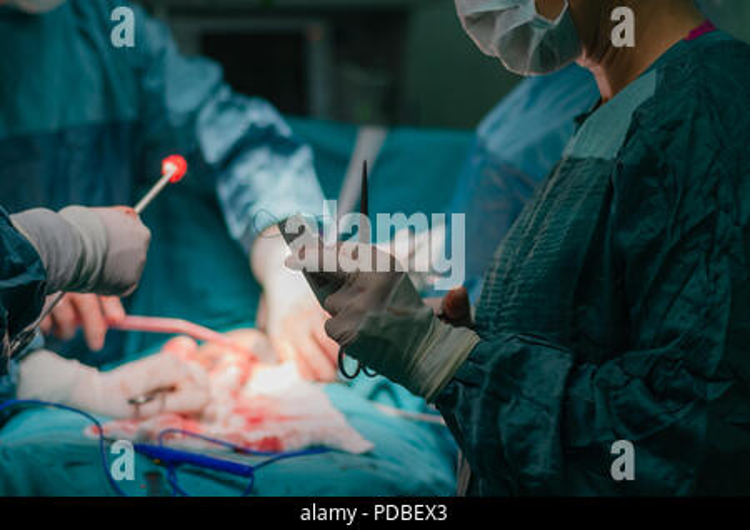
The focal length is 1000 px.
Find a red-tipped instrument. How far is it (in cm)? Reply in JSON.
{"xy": [167, 177], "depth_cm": 103.6}
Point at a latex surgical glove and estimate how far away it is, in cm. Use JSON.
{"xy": [115, 385], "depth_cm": 106.1}
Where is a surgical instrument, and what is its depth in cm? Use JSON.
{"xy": [365, 242], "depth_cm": 87.0}
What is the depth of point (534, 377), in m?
0.782
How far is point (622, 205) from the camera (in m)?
0.782
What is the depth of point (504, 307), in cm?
87.4
